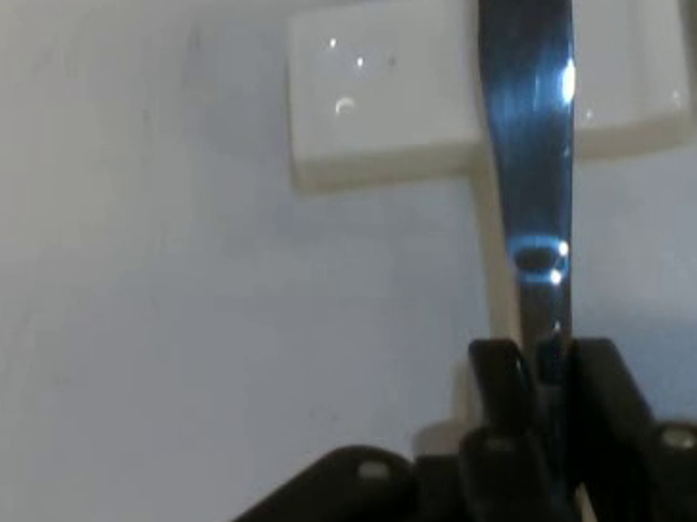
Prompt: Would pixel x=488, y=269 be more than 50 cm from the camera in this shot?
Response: Nope.

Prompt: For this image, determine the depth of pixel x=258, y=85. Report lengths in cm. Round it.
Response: About 24 cm.

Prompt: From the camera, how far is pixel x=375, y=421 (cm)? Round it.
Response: About 22 cm.

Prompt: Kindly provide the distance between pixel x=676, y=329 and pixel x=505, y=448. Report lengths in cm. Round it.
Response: About 9 cm.

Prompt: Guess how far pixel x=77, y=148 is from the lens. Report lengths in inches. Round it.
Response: About 10 in.

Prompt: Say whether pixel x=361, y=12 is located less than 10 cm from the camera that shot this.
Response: Nope.

